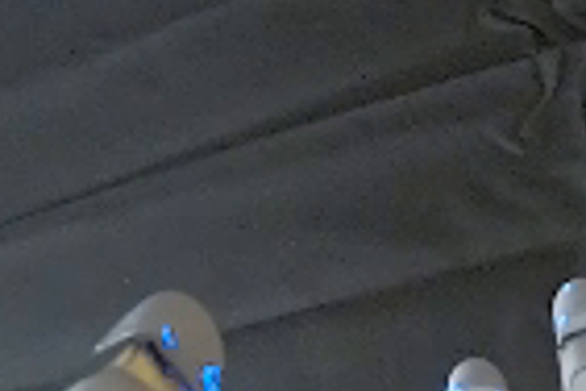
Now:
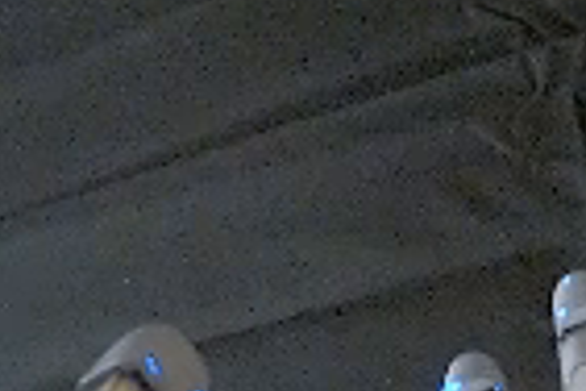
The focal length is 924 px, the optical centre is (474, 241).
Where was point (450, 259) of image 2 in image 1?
[462, 256]
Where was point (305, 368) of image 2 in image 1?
[322, 359]
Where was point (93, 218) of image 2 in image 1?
[118, 215]
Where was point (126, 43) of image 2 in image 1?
[148, 46]
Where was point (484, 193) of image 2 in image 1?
[494, 192]
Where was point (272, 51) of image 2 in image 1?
[289, 54]
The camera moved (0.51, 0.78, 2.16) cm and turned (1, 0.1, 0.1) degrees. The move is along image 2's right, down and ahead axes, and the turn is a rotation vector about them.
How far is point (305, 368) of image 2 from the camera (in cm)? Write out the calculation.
Same point in image 1: (322, 359)
Lens distortion: small, but non-square pixels can throw off triangulation
Estimated depth: about 52.3 cm
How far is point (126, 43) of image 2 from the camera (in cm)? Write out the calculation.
Same point in image 1: (148, 46)
Lens distortion: small, but non-square pixels can throw off triangulation
Estimated depth: about 56.8 cm
